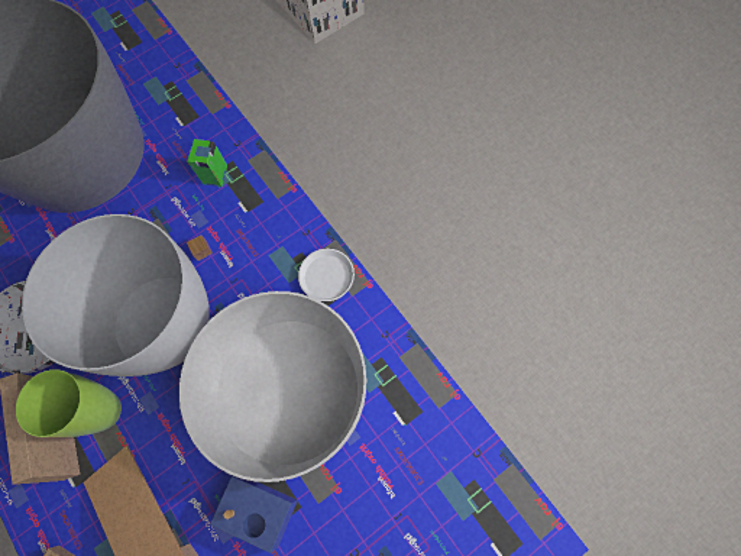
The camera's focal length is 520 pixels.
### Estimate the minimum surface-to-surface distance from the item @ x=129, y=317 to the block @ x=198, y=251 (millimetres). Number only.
25

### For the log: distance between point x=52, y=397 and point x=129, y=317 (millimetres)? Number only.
133

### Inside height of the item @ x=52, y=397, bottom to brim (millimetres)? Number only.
103

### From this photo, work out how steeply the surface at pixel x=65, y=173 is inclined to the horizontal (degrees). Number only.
83

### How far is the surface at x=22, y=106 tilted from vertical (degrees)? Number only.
11

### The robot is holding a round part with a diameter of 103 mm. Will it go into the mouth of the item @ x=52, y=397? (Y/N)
N

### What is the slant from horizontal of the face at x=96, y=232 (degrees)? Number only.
88

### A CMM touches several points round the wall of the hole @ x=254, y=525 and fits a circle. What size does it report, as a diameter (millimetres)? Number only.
25

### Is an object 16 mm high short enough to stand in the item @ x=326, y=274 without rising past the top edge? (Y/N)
N

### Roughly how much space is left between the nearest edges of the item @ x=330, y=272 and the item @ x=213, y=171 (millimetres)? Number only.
176

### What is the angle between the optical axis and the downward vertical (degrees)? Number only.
19

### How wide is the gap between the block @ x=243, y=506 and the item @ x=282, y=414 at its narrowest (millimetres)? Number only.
12

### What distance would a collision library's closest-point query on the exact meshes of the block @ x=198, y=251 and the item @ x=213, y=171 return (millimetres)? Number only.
86

